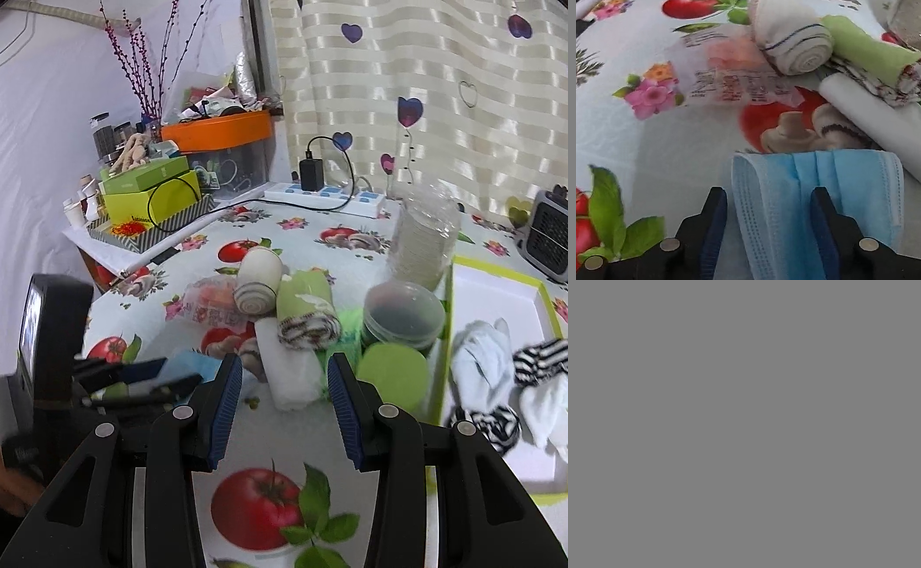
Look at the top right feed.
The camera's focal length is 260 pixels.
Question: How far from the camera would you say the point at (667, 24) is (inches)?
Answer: 9.1

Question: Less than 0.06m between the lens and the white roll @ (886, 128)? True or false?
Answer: False

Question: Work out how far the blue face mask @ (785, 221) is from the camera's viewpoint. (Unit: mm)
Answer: 106

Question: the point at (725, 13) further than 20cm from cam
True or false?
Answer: True

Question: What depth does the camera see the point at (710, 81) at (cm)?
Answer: 14.8

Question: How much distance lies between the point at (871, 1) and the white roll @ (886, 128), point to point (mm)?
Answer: 278

